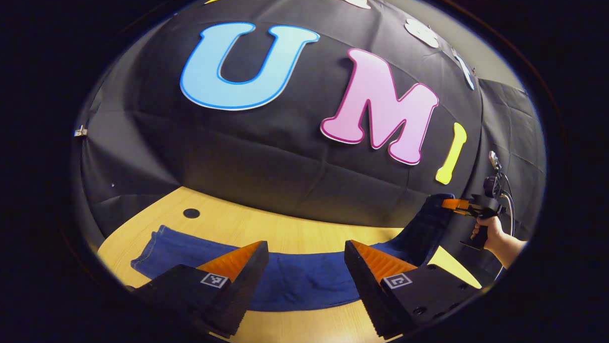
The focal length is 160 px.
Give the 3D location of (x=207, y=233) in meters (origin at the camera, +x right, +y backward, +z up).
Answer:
(-0.261, -0.340, -0.186)

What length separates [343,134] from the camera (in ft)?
1.205

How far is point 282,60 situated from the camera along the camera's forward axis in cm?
28.0

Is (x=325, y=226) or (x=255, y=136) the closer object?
(x=255, y=136)

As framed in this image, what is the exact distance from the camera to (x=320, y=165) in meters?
0.408

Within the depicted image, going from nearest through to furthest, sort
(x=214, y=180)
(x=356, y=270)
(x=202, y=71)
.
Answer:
(x=356, y=270)
(x=202, y=71)
(x=214, y=180)

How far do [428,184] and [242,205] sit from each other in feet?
2.186

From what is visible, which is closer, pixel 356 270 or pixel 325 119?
pixel 356 270

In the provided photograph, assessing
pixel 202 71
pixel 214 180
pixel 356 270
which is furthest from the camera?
pixel 214 180

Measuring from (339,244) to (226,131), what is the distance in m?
0.488

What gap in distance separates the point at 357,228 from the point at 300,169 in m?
0.352

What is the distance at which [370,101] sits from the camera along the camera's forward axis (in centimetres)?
33.4

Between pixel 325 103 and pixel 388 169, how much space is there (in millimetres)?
276

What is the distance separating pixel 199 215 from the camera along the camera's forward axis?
1.247ft

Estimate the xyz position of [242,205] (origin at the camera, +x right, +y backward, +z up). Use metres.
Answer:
(-0.204, -0.488, -0.128)

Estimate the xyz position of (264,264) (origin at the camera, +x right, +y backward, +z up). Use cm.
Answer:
(-3.9, -12.4, -9.9)

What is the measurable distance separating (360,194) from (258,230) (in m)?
0.329

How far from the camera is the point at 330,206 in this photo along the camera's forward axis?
48.4 centimetres

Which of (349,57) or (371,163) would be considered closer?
(349,57)

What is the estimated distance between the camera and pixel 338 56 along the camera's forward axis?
0.285 metres

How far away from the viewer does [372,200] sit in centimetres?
47.9

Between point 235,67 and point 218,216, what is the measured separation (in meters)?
0.459

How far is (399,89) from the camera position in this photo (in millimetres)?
320
